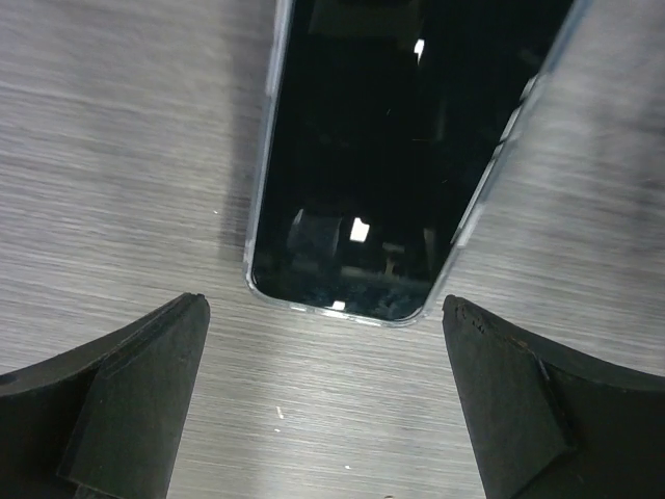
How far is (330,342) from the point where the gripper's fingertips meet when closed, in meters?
0.046

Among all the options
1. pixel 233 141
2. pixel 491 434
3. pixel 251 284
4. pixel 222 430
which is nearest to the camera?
pixel 491 434

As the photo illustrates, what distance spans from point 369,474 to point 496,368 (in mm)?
190

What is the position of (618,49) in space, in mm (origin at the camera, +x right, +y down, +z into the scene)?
(81, -57, 114)

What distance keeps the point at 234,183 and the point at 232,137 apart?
0.054ft

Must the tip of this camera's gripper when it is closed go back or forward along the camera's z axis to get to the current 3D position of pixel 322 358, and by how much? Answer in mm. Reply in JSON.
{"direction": "forward", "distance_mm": 45}

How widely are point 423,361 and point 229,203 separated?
11.6 cm

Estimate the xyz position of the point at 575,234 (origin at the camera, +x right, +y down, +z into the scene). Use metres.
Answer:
(0.090, -0.006, 0.150)

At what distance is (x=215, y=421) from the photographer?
22.8cm

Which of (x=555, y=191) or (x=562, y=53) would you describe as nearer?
(x=562, y=53)

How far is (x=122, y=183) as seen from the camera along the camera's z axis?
5.69 inches

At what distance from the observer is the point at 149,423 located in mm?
101

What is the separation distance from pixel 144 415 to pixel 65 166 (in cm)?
9.5

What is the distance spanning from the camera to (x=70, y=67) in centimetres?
12.2

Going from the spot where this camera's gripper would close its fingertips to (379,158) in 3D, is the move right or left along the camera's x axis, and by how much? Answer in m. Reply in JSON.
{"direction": "right", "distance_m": 0.018}

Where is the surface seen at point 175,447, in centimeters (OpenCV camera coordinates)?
(-4.7, 5.8, 12.0)

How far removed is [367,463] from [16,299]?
0.677 feet

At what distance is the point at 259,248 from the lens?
150 mm

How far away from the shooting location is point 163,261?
16.4cm

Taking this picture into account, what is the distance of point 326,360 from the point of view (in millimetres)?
195

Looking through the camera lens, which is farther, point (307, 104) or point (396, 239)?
point (396, 239)

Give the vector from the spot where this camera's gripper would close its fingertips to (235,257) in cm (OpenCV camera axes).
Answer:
(-3.6, -1.6, 1.3)

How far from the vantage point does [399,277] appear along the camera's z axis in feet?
0.518

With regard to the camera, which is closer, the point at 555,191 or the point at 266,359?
the point at 555,191

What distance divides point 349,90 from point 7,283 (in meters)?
0.167

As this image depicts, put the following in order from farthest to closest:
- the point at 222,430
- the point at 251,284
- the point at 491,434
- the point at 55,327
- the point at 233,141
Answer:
1. the point at 222,430
2. the point at 55,327
3. the point at 251,284
4. the point at 233,141
5. the point at 491,434

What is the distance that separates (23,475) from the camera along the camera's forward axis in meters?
0.063
